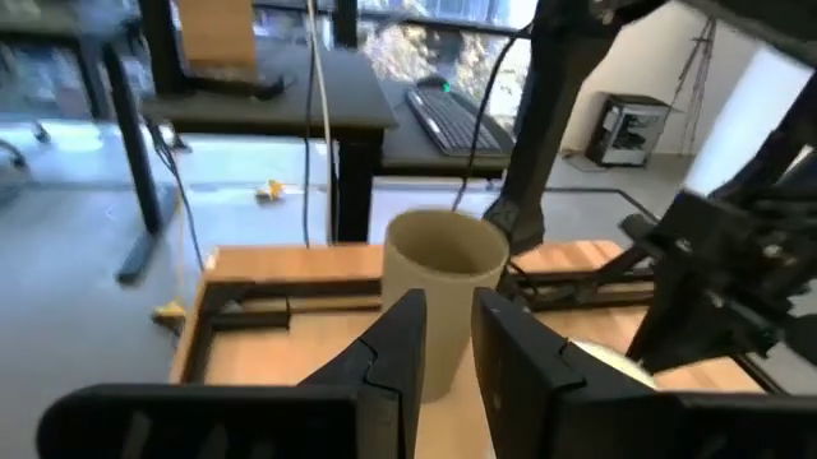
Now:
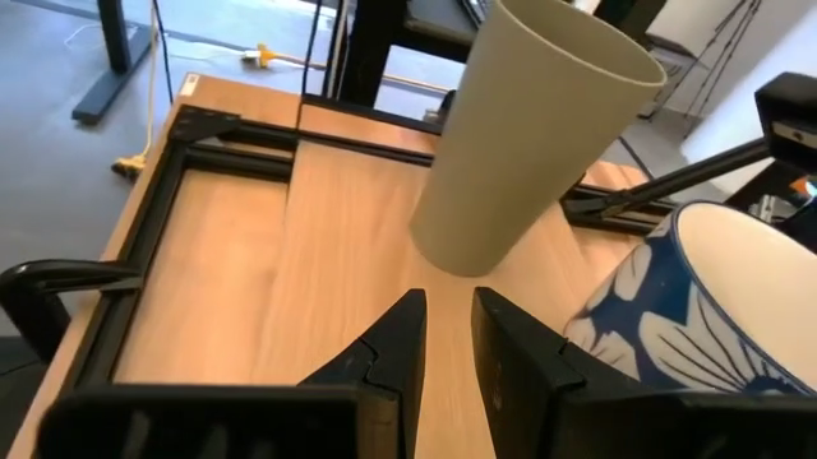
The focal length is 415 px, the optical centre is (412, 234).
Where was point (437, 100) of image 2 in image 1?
[435, 194]
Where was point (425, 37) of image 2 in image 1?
[401, 169]
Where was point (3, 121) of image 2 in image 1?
[59, 295]
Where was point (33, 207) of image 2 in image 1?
[86, 369]
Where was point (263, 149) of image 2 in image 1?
[274, 303]
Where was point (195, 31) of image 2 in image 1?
[216, 178]
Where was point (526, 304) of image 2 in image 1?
[476, 415]
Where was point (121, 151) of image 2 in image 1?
[158, 301]
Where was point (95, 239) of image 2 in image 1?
hidden
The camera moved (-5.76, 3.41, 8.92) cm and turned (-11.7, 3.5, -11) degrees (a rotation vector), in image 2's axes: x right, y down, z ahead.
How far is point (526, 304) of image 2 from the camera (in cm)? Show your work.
Same point in image 1: (476, 415)
Lens distortion: small
With the camera's turn undone = (476, 415) rotated by (11.7, -3.5, 11) degrees = (422, 327)
Disparity in x = 422 - 526 = -104 px
Pixels from centre = 422 - 412 = 10 px
Depth = (focal length × move right - pixels from centre × move ahead) / disparity = (415 × (-5.76) - 10 × 8.92) / (-104) = (-2390.4 - 89.2) / (-104) = -2479.6 / (-104) = 23.8 cm
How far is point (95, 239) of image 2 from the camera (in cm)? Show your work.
Same point in image 1: hidden, so can't triangulate
Depth ≈ 123.6 cm
